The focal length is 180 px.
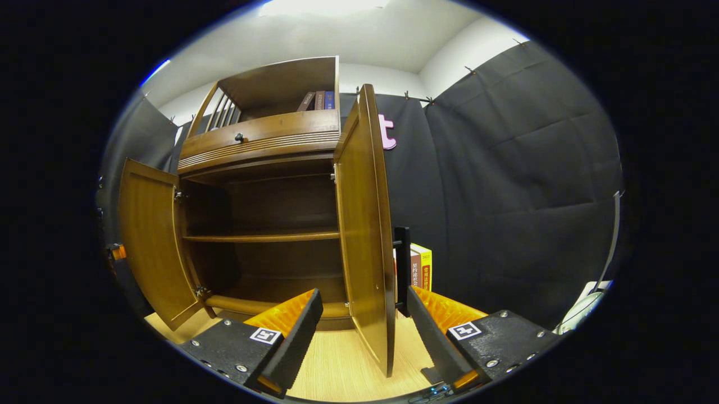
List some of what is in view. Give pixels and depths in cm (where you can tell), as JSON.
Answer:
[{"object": "light floor", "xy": [337, 365]}, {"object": "wooden shoe cabinet", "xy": [264, 145], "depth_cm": 43.9}]

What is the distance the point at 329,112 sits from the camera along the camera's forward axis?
0.48 metres

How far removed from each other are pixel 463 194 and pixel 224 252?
1.36 meters

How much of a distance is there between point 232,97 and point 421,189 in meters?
1.34

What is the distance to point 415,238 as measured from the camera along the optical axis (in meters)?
1.07

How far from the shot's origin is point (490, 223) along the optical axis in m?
0.80

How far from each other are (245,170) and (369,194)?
0.51 metres

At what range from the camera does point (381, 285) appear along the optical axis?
17.5 centimetres

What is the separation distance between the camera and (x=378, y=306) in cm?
18.8

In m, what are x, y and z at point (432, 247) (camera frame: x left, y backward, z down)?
(-0.465, -1.071, 0.306)

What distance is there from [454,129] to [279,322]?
1306mm

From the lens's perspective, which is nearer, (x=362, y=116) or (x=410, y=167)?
(x=362, y=116)

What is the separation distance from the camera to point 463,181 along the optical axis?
0.96m

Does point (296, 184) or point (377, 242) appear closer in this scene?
point (377, 242)

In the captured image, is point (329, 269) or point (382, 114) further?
point (382, 114)

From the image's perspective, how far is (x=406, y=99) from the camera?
1.18 m

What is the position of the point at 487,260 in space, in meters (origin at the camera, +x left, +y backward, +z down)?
(-0.723, -0.790, 0.351)

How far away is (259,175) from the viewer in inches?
23.85
